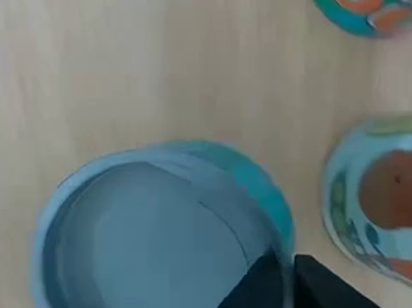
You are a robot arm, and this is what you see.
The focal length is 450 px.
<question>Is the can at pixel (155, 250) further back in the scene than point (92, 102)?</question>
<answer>no</answer>
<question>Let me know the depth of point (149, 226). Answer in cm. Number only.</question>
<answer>12.0</answer>
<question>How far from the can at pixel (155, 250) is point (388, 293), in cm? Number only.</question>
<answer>10.7</answer>
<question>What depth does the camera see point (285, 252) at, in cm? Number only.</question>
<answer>10.2</answer>
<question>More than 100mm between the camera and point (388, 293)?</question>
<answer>yes</answer>
